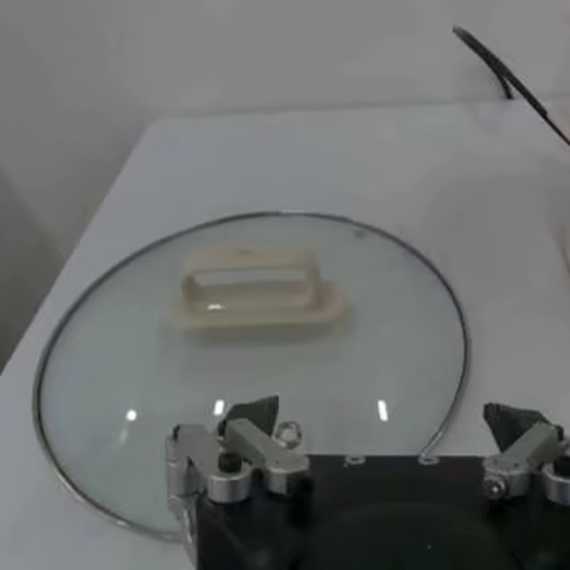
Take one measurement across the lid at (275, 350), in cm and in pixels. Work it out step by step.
Physical span ≈ 26.9 cm
Endpoints: (37, 432), (451, 291)
Span in the image = √((451 - 37)² + (432 - 291)²) = 437 px
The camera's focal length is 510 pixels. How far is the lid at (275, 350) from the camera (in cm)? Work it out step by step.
Distance = focal length × physical span / span in the image = 510 × 26.9 / 437 = 31.4 cm
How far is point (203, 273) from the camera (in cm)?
31.1
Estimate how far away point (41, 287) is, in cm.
74.8
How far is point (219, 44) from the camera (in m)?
0.559
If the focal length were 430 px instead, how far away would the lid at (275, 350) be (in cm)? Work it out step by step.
Distance = focal length × physical span / span in the image = 430 × 26.9 / 437 = 26.5 cm
